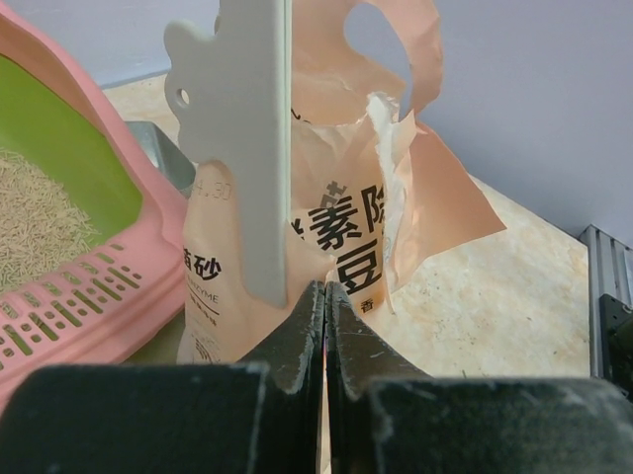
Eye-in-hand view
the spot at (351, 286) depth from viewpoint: 16.9 centimetres
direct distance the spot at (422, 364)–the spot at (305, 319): 34.8 centimetres
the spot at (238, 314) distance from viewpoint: 16.5 centimetres
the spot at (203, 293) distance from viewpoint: 16.9 centimetres
